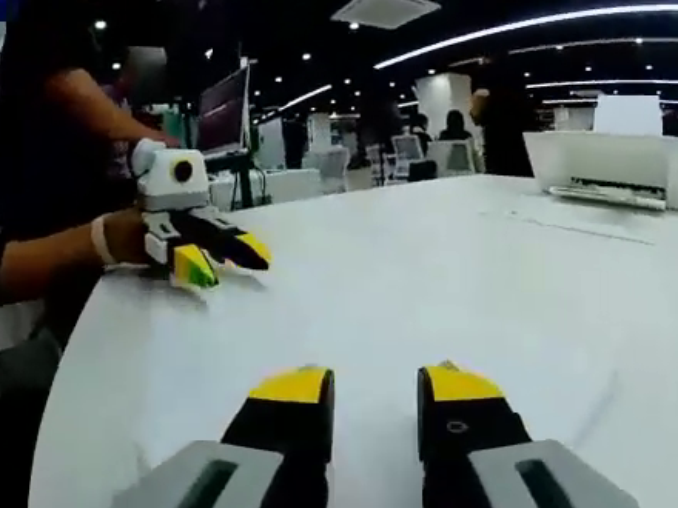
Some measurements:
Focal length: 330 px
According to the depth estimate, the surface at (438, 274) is 259 millimetres from the camera.
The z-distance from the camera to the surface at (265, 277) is 301 millimetres.
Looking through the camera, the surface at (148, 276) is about 342 millimetres away.
